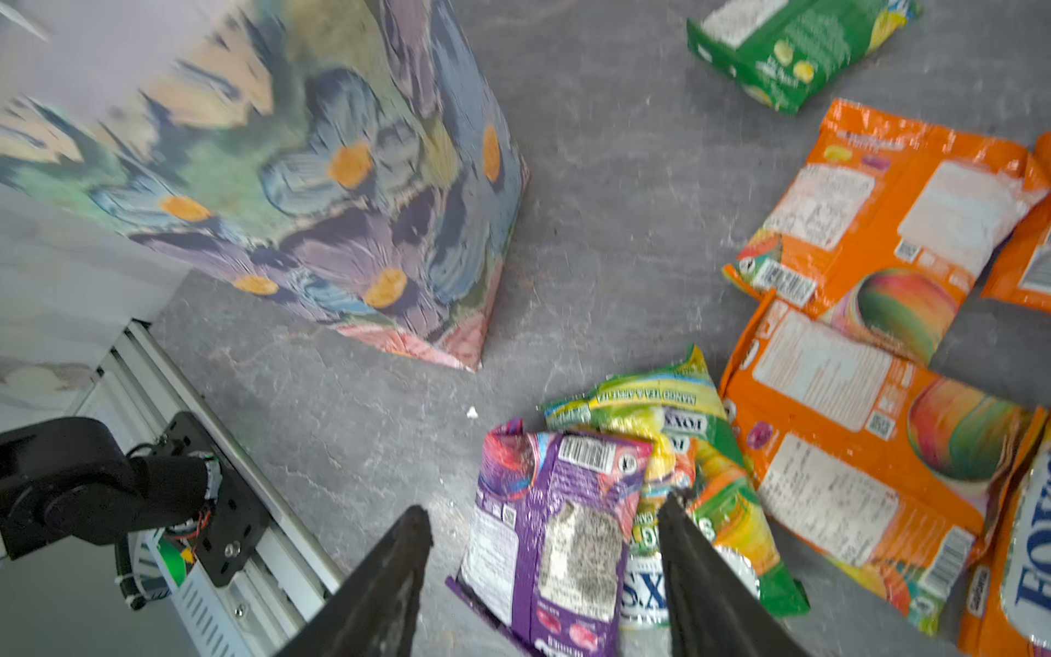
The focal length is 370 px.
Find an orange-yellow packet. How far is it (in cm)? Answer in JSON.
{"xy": [906, 197], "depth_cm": 25.1}
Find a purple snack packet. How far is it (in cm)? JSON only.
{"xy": [560, 484], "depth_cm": 24.4}
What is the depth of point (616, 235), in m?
0.34
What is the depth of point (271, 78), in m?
0.13
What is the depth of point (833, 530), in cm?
21.3
